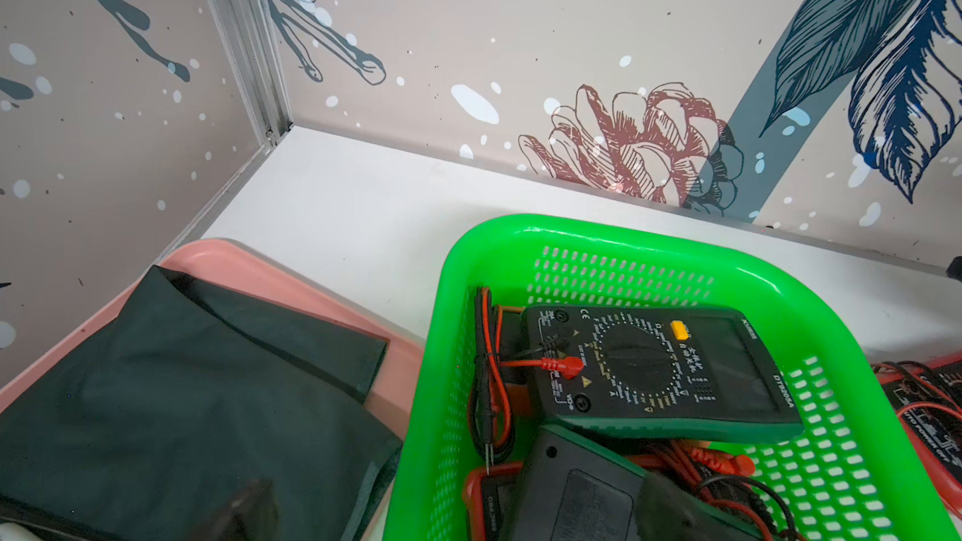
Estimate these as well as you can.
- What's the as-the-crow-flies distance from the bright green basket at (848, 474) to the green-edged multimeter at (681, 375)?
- 3.9 in.
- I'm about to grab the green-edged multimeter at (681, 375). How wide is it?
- 3.2 in.
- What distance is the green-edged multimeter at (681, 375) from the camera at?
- 9.4 in.
